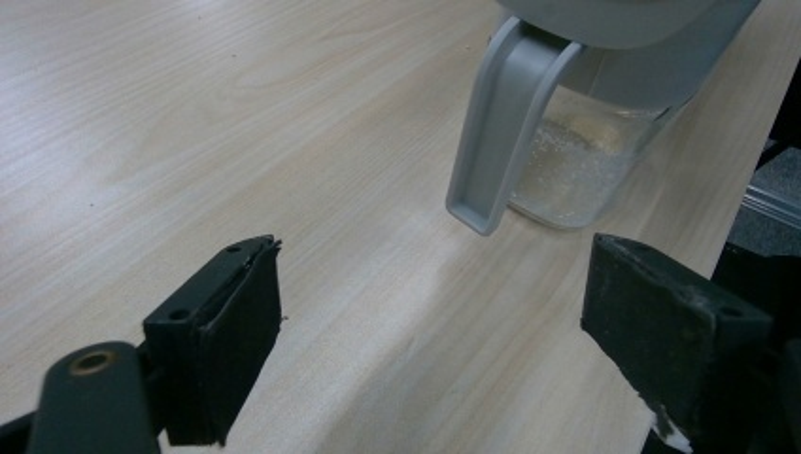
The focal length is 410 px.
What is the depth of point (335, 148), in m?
0.216
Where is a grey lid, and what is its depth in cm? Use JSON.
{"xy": [613, 23], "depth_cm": 10.1}
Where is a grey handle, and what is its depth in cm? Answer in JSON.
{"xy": [529, 55], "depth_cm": 11.6}
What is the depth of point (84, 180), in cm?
19.7
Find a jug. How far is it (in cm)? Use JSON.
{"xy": [596, 65], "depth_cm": 12.5}
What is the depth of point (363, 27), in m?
0.294
